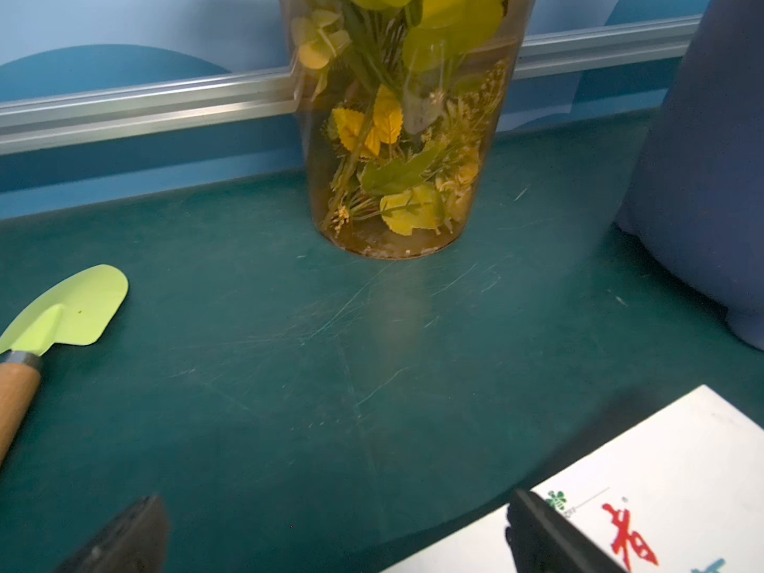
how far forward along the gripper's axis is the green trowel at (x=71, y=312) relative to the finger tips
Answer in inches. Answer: 5.4
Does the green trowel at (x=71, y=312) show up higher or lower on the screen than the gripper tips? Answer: higher
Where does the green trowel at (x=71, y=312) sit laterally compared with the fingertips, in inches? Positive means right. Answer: -7.0
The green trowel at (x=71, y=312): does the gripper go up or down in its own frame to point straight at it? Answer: down
